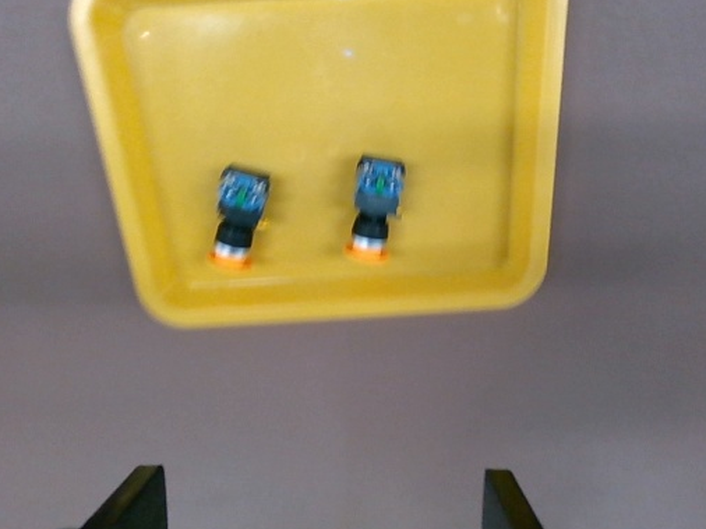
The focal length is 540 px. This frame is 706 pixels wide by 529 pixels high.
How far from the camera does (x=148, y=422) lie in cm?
52.6

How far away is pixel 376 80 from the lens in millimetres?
413

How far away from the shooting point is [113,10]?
0.382 metres

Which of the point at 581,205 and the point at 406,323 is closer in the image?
the point at 581,205

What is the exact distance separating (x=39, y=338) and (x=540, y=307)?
0.455 meters

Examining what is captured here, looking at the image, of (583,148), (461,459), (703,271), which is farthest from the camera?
(461,459)

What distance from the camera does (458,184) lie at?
443 mm

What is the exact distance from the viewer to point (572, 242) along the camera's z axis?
458 millimetres

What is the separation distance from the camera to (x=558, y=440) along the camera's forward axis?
1.748 feet

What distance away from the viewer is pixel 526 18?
0.391 m

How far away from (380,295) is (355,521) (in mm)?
277

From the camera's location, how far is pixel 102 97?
0.390 meters

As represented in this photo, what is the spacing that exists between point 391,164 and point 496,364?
8.61 inches

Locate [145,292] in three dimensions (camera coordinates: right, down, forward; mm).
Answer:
(-170, 23, 446)

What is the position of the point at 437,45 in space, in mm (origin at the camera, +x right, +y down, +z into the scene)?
(63, -163, 405)

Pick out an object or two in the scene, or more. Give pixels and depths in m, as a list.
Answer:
- yellow tray (334, 73): 0.412 m

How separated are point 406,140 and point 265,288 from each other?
17.3cm

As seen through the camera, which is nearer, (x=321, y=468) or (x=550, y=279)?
(x=550, y=279)
